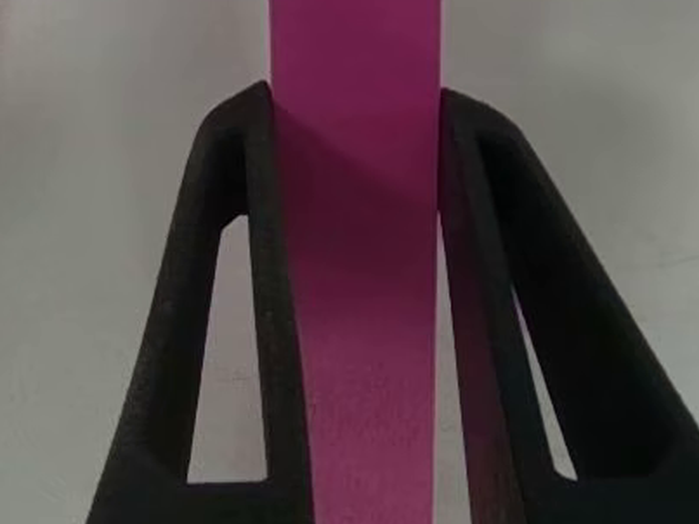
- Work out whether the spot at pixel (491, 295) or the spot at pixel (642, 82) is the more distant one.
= spot at pixel (642, 82)
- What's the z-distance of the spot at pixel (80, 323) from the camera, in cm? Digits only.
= 14
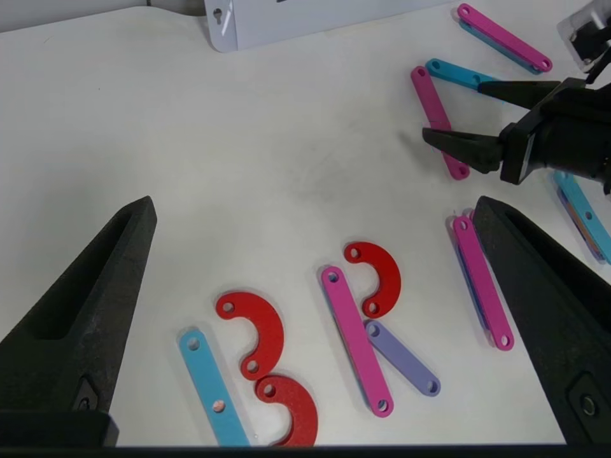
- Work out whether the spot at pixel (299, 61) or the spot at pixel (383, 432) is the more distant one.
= spot at pixel (299, 61)
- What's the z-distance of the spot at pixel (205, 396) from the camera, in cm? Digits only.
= 30
